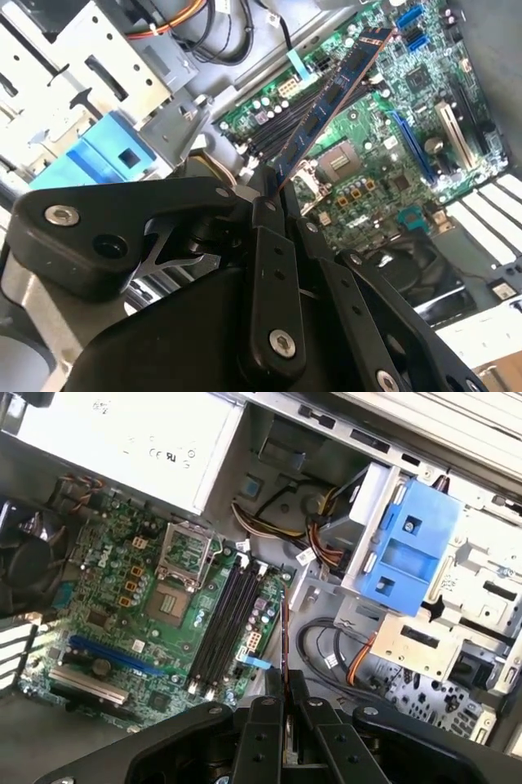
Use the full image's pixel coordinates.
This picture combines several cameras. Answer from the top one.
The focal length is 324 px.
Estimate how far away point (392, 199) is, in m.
0.39
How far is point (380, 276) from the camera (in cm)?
11.1
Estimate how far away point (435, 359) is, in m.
0.08
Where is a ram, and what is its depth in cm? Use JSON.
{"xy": [330, 102], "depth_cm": 14.1}
